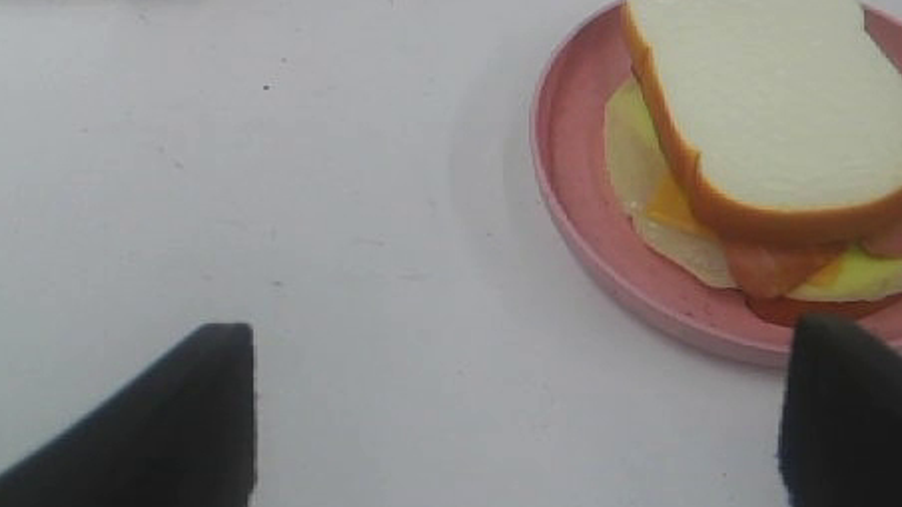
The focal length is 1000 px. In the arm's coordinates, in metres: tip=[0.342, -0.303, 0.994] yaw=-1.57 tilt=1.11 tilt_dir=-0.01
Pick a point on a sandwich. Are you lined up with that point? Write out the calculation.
Sandwich: at (779, 110)
Spot straight below the gripper: below the image
Offset right in the image ≈ 0.115 m
Offset up in the image ≈ 0.223 m
Image right, in the arm's axes = (cos(yaw), sin(yaw)) = (cos(-1.57), sin(-1.57)) = (0.001, -1.000)
Image up, in the arm's axes = (-sin(yaw), cos(yaw)) = (1.000, 0.001)
Move = offset right · image right + offset up · image up = 0.115 · (0.001, -1.000) + 0.223 · (1.000, 0.001) = (0.223, -0.115) m
Target = tip + move = (0.342, -0.303) + (0.223, -0.115) = (0.565, -0.418) m
Length of the move = √(0.223² + (-0.115)²) = 0.251 m
Lined up (within 0.02 m)? 0.251 ≥ 0.02, so no
